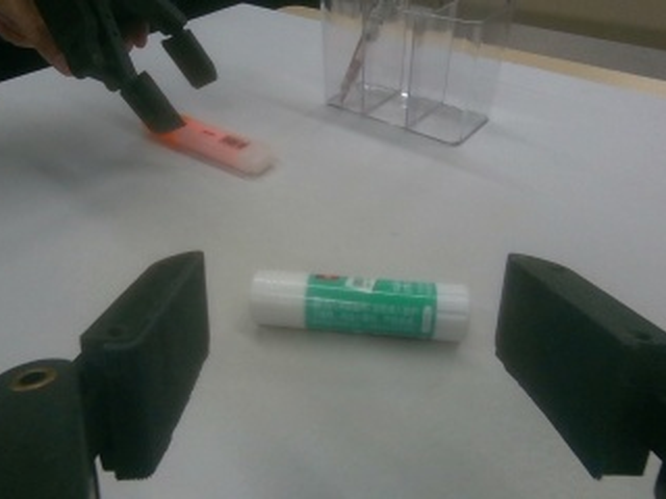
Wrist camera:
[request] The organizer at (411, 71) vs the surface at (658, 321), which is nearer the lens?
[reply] The surface at (658, 321).
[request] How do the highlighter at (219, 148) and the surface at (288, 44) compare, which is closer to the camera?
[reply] The highlighter at (219, 148).
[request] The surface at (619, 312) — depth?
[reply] Roughly 7.6 centimetres.
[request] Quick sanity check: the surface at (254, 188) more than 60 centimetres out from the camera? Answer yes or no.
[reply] No.
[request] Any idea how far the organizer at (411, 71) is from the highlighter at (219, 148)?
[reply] Roughly 14.6 centimetres.
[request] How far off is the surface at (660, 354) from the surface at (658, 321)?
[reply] Roughly 18.5 centimetres.
